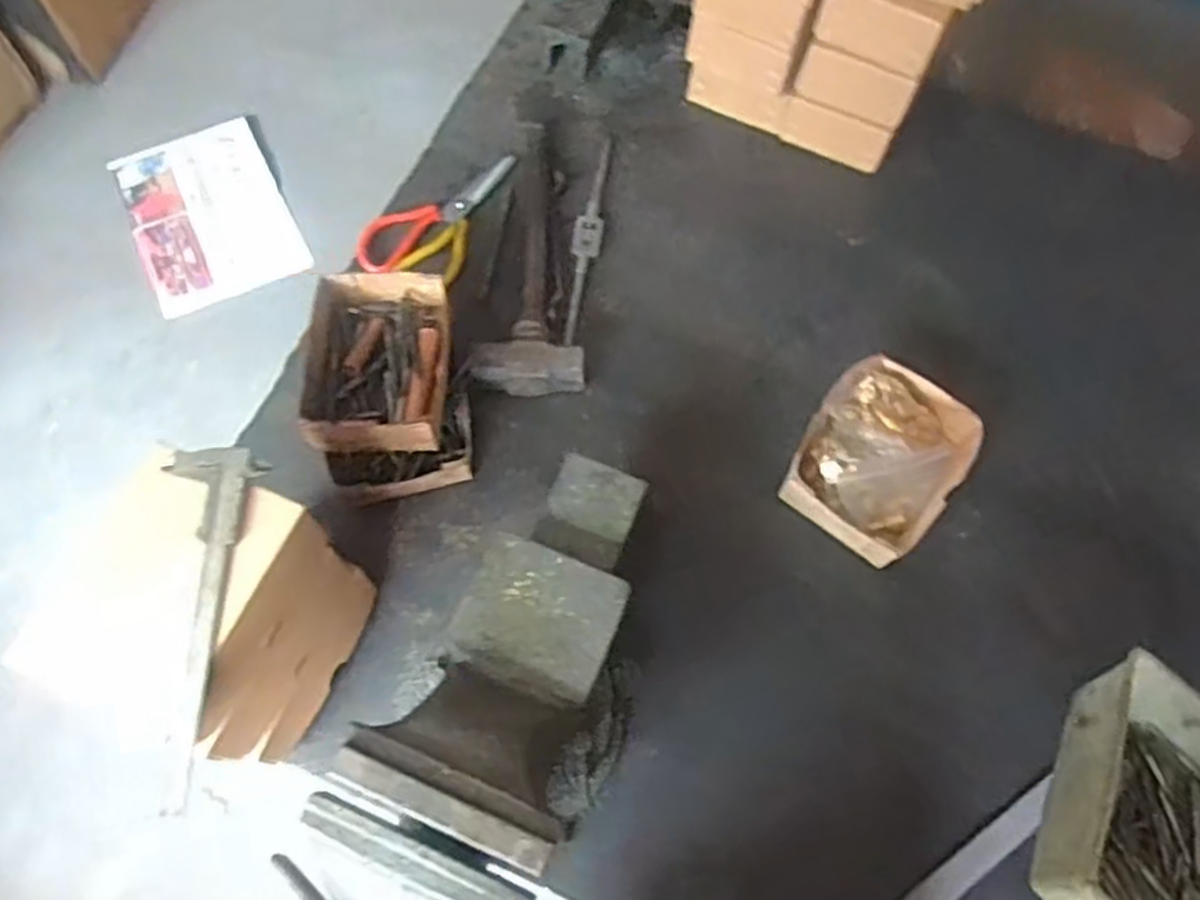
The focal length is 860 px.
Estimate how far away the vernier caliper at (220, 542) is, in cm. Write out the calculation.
Edge pixels: (248, 449), (163, 813)
Actual span across the line of sight ≈ 23.6 cm
Apparent span = √((248 - 163)² + (813 - 449)²) = 374 px
Distance = focal length × actual span / apparent span = 860 × 23.6 / 374 = 54.3 cm
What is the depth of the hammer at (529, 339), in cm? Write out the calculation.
Edge pixels: (522, 122), (559, 393)
Actual span across the line of sight ≈ 28.2 cm
Apparent span = √((559 - 522)² + (393 - 122)²) = 274 px
Distance = focal length × actual span / apparent span = 860 × 28.2 / 274 = 88.5 cm
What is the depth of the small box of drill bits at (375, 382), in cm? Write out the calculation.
Edge pixels: (374, 274), (374, 451)
Actual span across the line of sight ≈ 16.0 cm
Apparent span = 451 - 274 = 177 px
Distance = focal length × actual span / apparent span = 860 × 16.0 / 177 = 77.7 cm
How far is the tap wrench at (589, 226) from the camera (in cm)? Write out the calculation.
Edge pixels: (602, 134), (571, 346)
Actual span across the line of sight ≈ 22.9 cm
Apparent span = √((602 - 571)² + (346 - 134)²) = 214 px
Distance = focal length × actual span / apparent span = 860 × 22.9 / 214 = 92.0 cm
